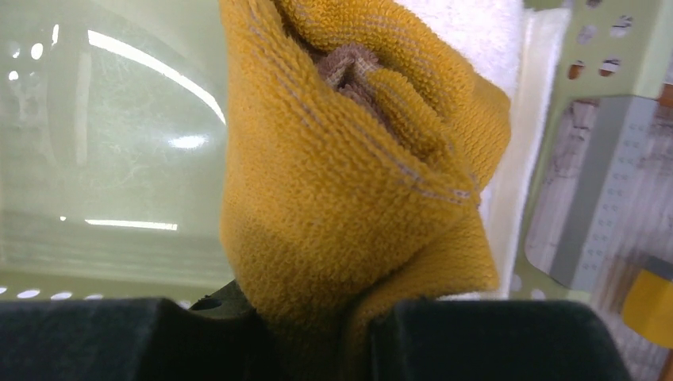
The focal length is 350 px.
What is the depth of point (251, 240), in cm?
7.5
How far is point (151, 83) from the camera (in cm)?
17.7
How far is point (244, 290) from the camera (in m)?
0.077
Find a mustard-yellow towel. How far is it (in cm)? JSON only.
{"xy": [354, 236], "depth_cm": 6.7}
